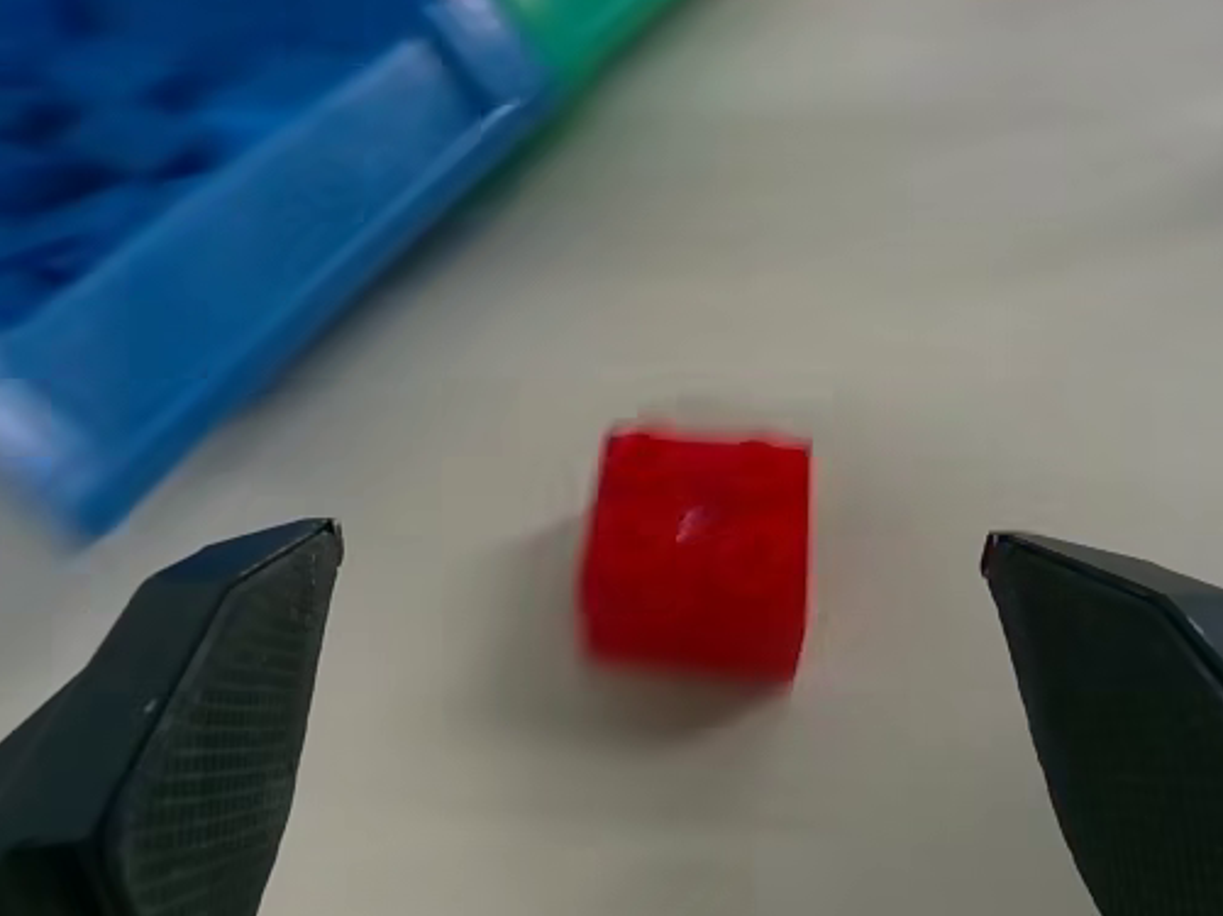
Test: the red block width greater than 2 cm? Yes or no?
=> Yes.
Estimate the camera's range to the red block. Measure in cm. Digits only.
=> 13.8
